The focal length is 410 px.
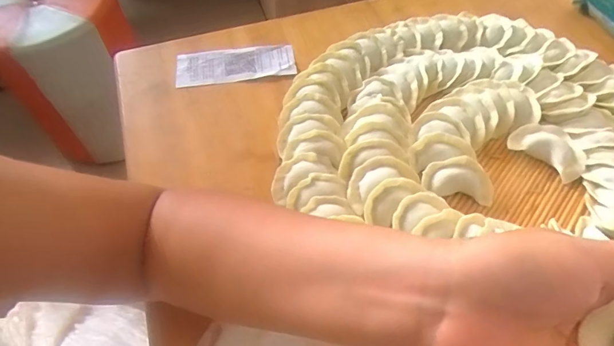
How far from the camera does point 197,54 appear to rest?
0.493 m

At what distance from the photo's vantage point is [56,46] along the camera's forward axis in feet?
2.905

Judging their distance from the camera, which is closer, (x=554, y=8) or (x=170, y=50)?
(x=170, y=50)

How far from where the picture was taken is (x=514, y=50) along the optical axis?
0.466 metres

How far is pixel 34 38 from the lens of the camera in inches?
35.68

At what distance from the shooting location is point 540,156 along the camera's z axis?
0.390 meters

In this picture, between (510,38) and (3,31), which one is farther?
(3,31)

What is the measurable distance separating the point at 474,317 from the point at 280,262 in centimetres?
9.9

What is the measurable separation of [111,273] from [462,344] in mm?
231

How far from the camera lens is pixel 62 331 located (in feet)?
1.454

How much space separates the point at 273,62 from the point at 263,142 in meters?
0.126

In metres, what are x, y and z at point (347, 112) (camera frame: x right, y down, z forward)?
(0.042, -0.063, 0.426)

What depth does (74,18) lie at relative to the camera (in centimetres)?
82.2

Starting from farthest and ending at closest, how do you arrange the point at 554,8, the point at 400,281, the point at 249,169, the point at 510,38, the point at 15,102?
the point at 15,102 > the point at 554,8 > the point at 510,38 > the point at 249,169 > the point at 400,281

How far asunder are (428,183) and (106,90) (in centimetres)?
84.2

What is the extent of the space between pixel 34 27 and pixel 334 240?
97.0 centimetres

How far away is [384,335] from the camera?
0.184 m

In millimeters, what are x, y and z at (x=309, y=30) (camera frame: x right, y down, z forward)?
(3, -186, 532)

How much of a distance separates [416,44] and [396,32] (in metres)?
0.028

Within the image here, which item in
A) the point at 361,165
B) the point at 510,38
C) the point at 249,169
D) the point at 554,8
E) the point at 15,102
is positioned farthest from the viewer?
the point at 15,102

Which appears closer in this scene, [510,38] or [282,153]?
[282,153]

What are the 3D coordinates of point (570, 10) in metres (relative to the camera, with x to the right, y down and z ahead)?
(0.354, -0.218, 0.548)

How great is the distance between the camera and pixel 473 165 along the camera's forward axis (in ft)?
1.191
